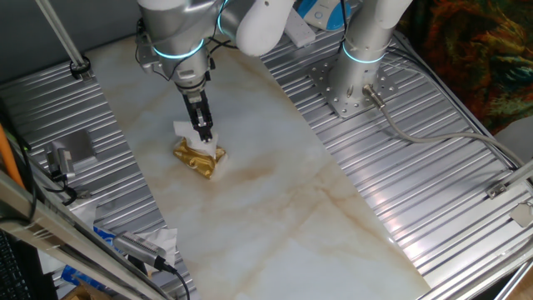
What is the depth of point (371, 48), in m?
1.039
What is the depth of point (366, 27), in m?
0.981
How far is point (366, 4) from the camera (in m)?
0.934
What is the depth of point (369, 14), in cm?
94.8
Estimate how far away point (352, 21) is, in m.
1.013
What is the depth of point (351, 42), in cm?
105.2
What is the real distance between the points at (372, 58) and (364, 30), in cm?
11.0
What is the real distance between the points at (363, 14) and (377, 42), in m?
0.095
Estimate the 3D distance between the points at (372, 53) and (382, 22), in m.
0.119
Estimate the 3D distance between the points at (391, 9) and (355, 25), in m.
0.116
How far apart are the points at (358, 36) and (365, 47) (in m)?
0.037
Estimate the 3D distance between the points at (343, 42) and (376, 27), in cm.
13.7
